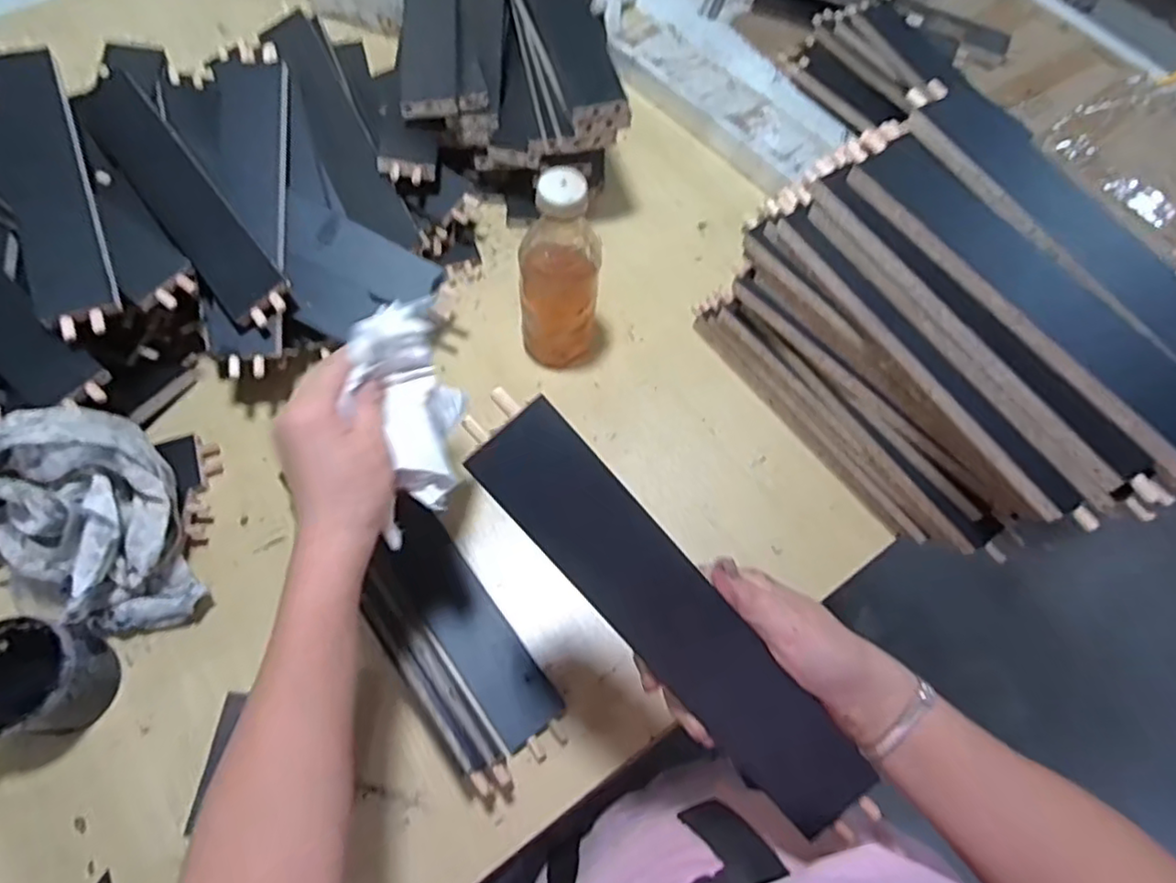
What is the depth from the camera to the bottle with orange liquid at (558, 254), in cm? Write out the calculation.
Edge pixels: (558, 165), (558, 369)
Actual size parallel to the image plane: about 18.2 cm
Apparent size = 369 - 165 = 204 px
Focal length: about 670 px
Depth = focal length * actual size / apparent size = 670 * 18.2 / 204 = 59.8 cm
